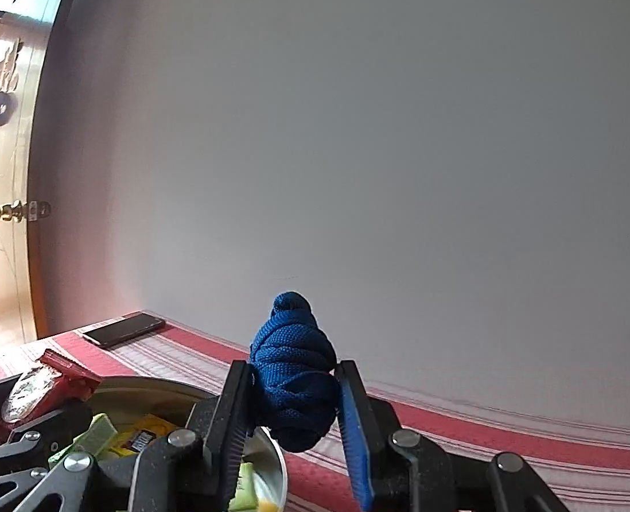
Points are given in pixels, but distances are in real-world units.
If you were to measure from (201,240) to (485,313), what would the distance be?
472 mm

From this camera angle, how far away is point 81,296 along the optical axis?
805 mm

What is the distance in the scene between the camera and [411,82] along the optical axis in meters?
0.43

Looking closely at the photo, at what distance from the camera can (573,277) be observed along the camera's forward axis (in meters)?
0.37

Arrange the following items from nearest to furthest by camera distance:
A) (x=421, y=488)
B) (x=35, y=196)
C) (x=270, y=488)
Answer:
(x=421, y=488)
(x=270, y=488)
(x=35, y=196)

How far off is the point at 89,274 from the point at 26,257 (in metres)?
0.20

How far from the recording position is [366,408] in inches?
3.60

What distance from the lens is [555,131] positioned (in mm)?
355

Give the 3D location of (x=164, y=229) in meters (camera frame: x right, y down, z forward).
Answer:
(-0.289, -0.055, 0.644)

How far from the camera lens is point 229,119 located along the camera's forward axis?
0.56m

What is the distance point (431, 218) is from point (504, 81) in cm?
21.4

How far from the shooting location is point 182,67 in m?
0.59

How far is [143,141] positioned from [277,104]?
1.072ft

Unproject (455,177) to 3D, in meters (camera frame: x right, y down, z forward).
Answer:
(0.180, -0.101, 0.421)

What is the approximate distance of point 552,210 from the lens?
37.1 centimetres

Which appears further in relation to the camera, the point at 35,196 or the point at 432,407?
the point at 35,196

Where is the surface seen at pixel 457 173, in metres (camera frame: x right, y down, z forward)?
(0.182, -0.106, 0.420)

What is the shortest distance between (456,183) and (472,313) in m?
0.17

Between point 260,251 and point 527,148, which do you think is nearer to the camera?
point 527,148

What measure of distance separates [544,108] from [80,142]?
100.2 cm

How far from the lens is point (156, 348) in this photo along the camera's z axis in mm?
529

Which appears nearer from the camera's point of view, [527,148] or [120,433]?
[120,433]

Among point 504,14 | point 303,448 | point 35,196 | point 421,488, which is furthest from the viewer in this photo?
point 35,196
